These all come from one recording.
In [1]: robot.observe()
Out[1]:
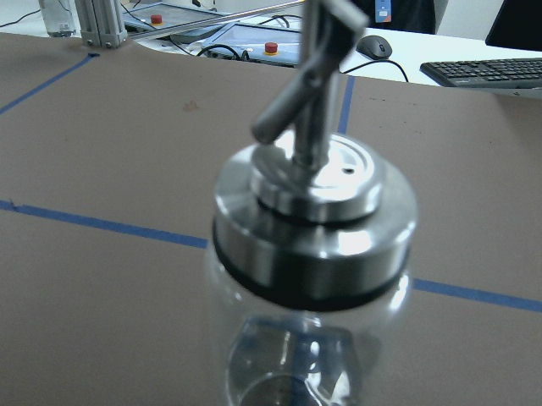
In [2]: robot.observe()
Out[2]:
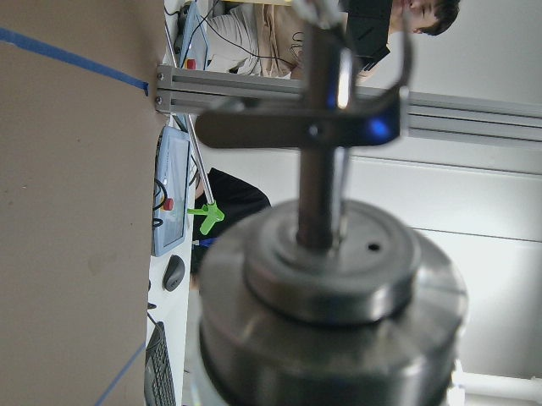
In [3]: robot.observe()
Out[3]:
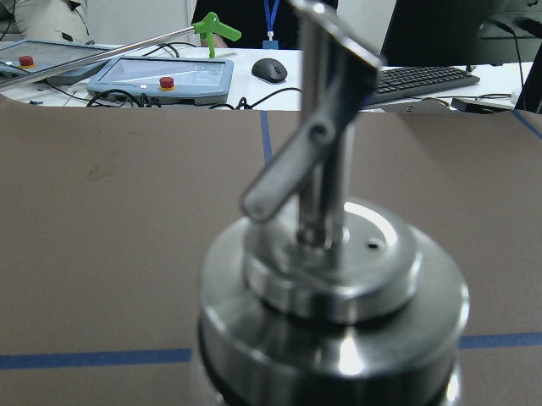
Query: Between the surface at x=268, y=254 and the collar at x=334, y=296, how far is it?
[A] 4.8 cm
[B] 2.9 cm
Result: B
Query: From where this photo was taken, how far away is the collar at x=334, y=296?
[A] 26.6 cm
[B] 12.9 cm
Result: B
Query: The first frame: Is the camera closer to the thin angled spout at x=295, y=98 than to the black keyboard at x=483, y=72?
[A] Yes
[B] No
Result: A
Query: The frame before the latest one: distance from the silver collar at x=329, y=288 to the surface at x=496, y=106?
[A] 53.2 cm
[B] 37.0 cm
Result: A
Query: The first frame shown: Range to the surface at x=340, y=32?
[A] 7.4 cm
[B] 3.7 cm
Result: A
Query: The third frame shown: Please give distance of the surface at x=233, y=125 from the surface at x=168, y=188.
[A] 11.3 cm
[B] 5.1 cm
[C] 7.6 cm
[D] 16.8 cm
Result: D
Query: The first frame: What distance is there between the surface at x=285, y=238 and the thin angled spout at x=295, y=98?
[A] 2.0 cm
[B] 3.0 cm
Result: B
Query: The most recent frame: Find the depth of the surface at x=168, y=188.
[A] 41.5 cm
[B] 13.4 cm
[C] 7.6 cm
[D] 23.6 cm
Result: A
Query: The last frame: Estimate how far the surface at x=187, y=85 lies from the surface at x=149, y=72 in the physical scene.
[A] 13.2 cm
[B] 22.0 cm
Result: A
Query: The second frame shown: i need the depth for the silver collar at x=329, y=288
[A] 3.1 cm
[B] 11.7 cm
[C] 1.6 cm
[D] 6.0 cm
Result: B
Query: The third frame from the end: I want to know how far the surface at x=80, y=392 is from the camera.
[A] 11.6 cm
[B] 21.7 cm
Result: B
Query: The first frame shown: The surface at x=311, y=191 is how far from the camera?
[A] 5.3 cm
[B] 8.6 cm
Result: B
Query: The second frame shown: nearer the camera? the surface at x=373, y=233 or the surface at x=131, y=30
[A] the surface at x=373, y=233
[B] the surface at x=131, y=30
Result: A
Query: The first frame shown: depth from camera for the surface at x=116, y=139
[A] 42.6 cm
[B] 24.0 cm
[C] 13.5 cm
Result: A
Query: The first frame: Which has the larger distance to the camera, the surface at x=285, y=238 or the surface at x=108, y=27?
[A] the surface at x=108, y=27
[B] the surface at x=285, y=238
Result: A
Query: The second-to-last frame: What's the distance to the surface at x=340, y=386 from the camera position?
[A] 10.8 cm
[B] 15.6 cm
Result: A
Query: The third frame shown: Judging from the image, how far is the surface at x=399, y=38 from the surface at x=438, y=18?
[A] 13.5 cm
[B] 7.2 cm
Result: B
